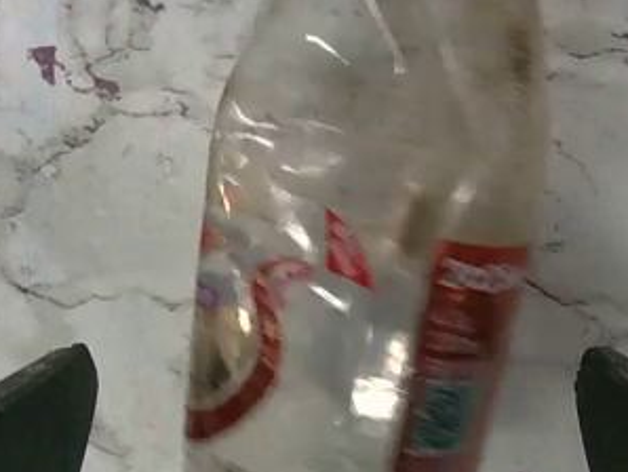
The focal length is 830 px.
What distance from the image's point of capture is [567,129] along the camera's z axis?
0.542 feet

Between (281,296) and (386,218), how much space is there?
0.068 feet

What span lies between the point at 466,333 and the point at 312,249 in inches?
1.09

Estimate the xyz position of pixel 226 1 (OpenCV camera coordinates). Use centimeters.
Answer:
(-1.9, -5.1, 18.2)

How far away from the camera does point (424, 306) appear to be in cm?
12.6

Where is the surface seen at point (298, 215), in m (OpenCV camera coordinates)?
(-0.002, -0.003, 0.127)

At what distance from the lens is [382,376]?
129 millimetres

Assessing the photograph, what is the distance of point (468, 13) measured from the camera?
129mm

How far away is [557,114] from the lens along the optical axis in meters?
0.165

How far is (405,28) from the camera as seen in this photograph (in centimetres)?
12.8

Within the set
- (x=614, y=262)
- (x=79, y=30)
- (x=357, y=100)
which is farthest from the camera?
(x=79, y=30)

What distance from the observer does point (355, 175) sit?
0.124 metres

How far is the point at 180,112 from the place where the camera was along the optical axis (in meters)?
0.193

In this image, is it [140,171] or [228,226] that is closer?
[228,226]

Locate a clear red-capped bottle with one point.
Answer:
[380,211]

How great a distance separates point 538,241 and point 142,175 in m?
0.094

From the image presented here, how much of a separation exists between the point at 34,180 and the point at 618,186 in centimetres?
14.0
